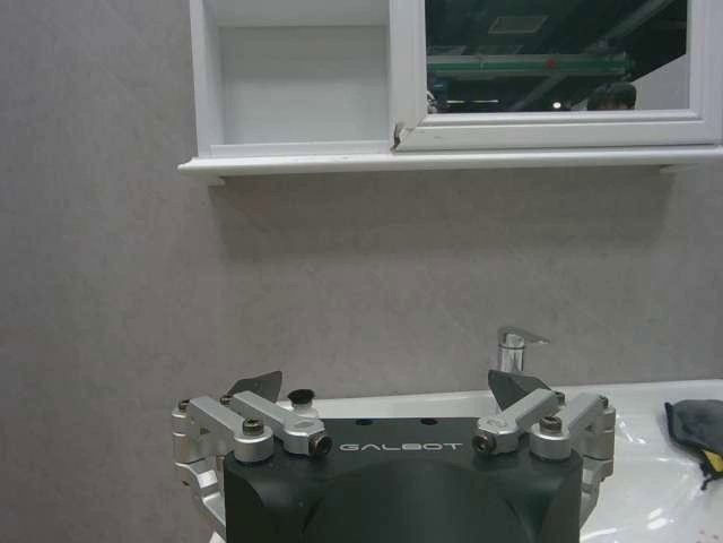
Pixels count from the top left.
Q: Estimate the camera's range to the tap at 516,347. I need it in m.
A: That's 0.653 m.
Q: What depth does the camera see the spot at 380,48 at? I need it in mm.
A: The depth is 687 mm.
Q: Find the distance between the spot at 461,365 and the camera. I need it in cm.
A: Its depth is about 73.2 cm.
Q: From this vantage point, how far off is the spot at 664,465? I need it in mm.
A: Approximately 644 mm.
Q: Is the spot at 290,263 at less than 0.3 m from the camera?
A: No
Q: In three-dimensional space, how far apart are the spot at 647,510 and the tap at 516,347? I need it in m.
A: I'd say 0.285 m.
